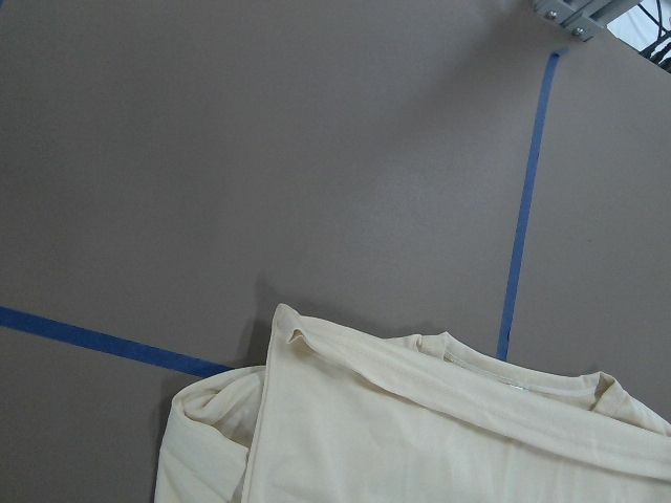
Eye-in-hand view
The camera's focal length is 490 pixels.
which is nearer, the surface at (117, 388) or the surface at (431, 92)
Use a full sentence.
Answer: Weighing the surface at (117, 388) against the surface at (431, 92) for camera distance, the nearer is the surface at (117, 388).
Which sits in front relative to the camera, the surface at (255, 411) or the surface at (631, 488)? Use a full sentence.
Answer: Out of the surface at (255, 411) and the surface at (631, 488), closest to the camera is the surface at (255, 411).
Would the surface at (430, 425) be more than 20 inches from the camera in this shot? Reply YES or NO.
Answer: NO
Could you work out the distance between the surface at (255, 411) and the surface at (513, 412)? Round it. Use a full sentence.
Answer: The Euclidean distance from the surface at (255, 411) to the surface at (513, 412) measures 8 inches.
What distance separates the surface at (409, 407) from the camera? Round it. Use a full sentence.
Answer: The camera depth at the surface at (409, 407) is 13 inches.
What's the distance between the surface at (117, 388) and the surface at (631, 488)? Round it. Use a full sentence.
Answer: Going straight from the surface at (117, 388) to the surface at (631, 488) covers 16 inches.
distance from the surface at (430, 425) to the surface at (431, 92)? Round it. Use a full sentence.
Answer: The direct distance between the surface at (430, 425) and the surface at (431, 92) works out to 10 inches.
